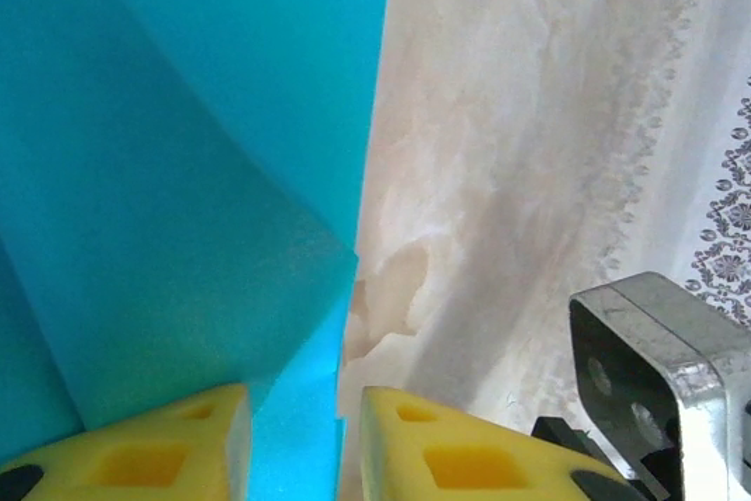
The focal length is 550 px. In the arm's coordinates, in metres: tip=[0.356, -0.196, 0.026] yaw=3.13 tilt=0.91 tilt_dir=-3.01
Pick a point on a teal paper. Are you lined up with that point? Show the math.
Teal paper: at (148, 51)
Going straight down, the gripper lands at: (279, 398)
Offset right in the image ≈ -0.020 m
Offset up in the image ≈ 0.059 m
Image right, in the arm's axes = (cos(yaw), sin(yaw)) = (cos(3.13), sin(3.13)) = (-1.000, 0.012)
Image up, in the arm's axes = (-sin(yaw), cos(yaw)) = (-0.012, -1.000)
Move = offset right · image right + offset up · image up = -0.020 · (-1.000, 0.012) + 0.059 · (-0.012, -1.000) = (0.019, -0.059) m
Target = tip + move = (0.356, -0.196) + (0.019, -0.059) = (0.375, -0.255) m
Distance to move = √(0.019² + (-0.059)²) = 0.062 m
Lined up (within 0.02 m)? 0.062 ≥ 0.02, so no
